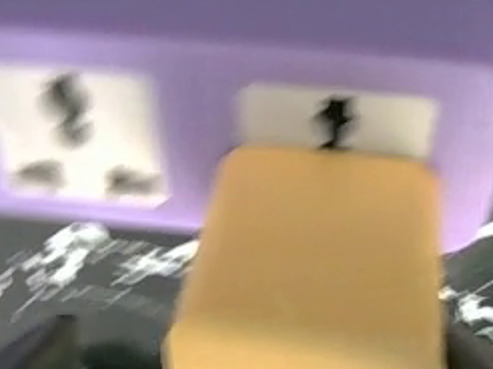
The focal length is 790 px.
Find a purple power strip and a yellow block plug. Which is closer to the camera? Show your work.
Purple power strip: pixel (15, 75), depth ≈ 14.3 cm
Yellow block plug: pixel (309, 325), depth ≈ 12.1 cm
Depths: 12.1 < 14.3
Closer: yellow block plug
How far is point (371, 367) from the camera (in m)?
0.120
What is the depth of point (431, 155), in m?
0.142
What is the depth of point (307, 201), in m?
0.136
